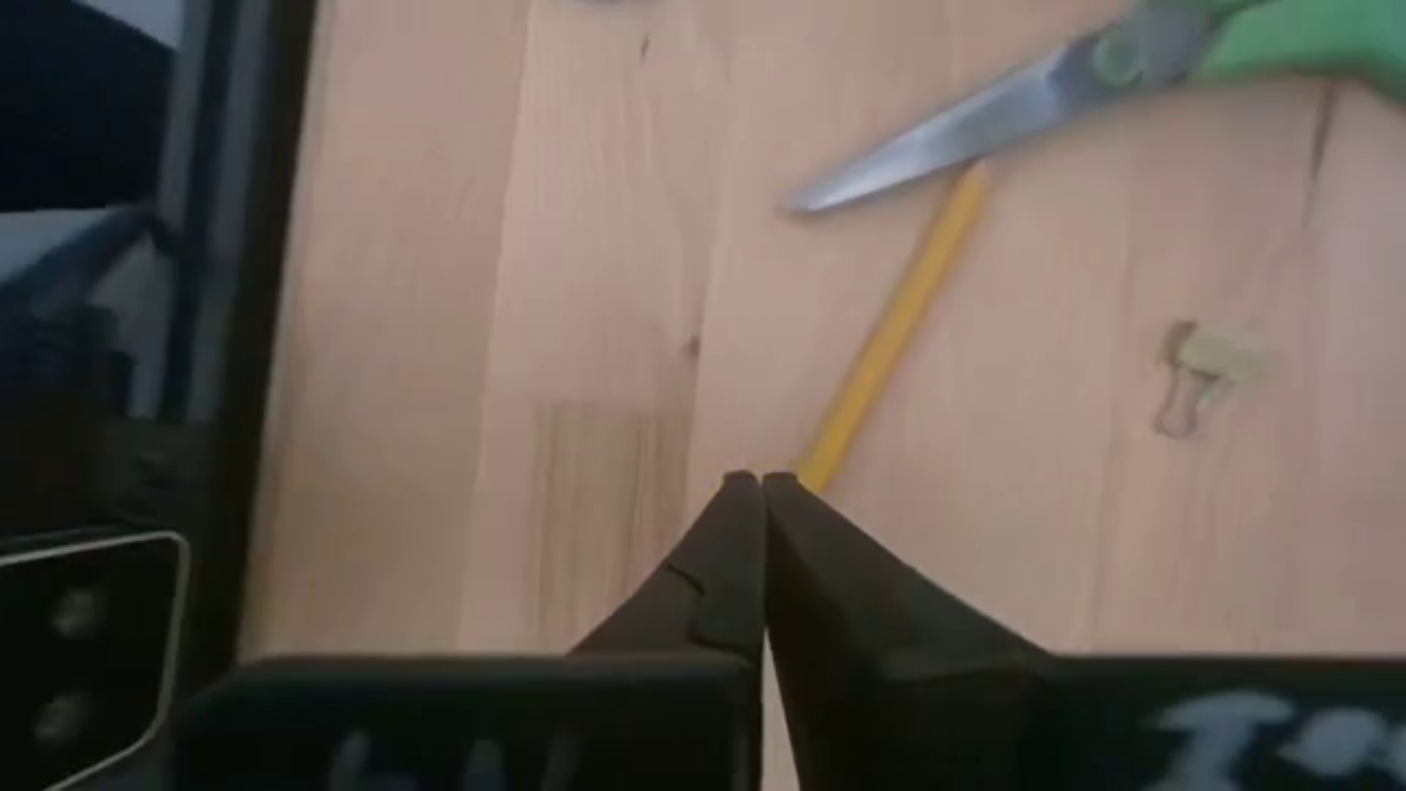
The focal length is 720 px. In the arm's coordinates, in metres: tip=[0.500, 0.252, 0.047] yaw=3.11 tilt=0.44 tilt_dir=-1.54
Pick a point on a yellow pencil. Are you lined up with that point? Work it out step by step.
Yellow pencil: pixel (899, 330)
Where the gripper would land: (757, 496)
Error right in the picture ≈ 0.030 m
Error up in the picture ≈ 0.036 m
Picture right, in the arm's axes = (cos(yaw), sin(yaw)) = (cos(3.11), sin(3.11)) = (-1.000, 0.032)
Picture up, in the arm's axes = (-sin(yaw), cos(yaw)) = (-0.032, -1.000)
Move = error right * picture right + error up * picture up = 0.030 * (-1.000, 0.032) + 0.036 * (-0.032, -1.000) = (-0.031, -0.035) m
Goal = tip + move = (0.500, 0.252) + (-0.031, -0.035) = (0.469, 0.217) m
Length of the move = sqrt((-0.031)^2 + (-0.035)^2) = 0.047 m
Lined up (within 0.02 m)? 0.047 >= 0.02, so no
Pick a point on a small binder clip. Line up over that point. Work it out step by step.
Small binder clip: pixel (1200, 376)
Where the gripper would land: (757, 496)
Error right in the picture ≈ 0.098 m
Error up in the picture ≈ 0.027 m
Picture right, in the arm's axes = (cos(yaw), sin(yaw)) = (cos(3.11), sin(3.11)) = (-1.000, 0.032)
Picture up, in the arm's axes = (-sin(yaw), cos(yaw)) = (-0.032, -1.000)
Move = error right * picture right + error up * picture up = 0.098 * (-1.000, 0.032) + 0.027 * (-0.032, -1.000) = (-0.099, -0.024) m
Goal = tip + move = (0.500, 0.252) + (-0.099, -0.024) = (0.401, 0.228) m
Length of the move = sqrt((-0.099)^2 + (-0.024)^2) = 0.102 m
Already lined up (within 0.02 m)? 0.102 >= 0.02, so no
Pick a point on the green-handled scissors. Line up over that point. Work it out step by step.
Green-handled scissors: pixel (1033, 99)
Where the gripper would land: (757, 496)
Error right in the picture ≈ 0.059 m
Error up in the picture ≈ 0.087 m
Picture right, in the arm's axes = (cos(yaw), sin(yaw)) = (cos(3.11), sin(3.11)) = (-1.000, 0.032)
Picture up, in the arm's axes = (-sin(yaw), cos(yaw)) = (-0.032, -1.000)
Move = error right * picture right + error up * picture up = 0.059 * (-1.000, 0.032) + 0.087 * (-0.032, -1.000) = (-0.062, -0.085) m
Goal = tip + move = (0.500, 0.252) + (-0.062, -0.085) = (0.438, 0.167) m
Length of the move = sqrt((-0.062)^2 + (-0.085)^2) = 0.105 m
Already lined up (within 0.02 m)? 0.105 >= 0.02, so no
